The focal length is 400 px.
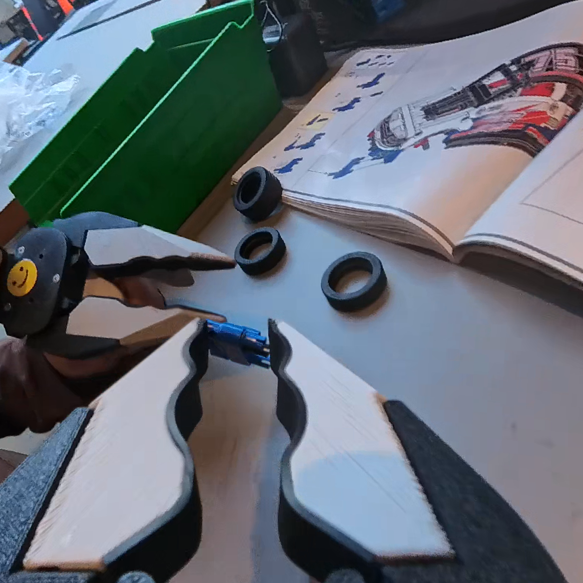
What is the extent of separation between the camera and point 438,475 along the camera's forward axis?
0.250 feet

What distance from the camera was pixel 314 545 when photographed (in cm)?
6.4

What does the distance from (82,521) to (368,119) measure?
0.398 meters

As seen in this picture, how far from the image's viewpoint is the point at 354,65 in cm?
48.3

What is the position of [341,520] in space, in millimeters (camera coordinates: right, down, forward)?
(9, 40, 64)

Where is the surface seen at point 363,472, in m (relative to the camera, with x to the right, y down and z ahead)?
(0.014, 0.036, 0.075)

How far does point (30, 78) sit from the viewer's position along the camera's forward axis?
70.8 cm

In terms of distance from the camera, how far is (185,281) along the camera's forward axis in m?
0.282

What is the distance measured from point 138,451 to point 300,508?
3.4cm

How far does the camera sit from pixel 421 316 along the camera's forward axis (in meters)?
0.262

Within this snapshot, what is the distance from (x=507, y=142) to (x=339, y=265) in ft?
0.398

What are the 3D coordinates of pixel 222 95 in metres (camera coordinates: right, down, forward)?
(-0.074, -0.189, 0.442)

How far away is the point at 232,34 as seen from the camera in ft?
1.406

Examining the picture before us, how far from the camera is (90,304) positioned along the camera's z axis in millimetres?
236

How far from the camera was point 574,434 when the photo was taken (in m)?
0.191
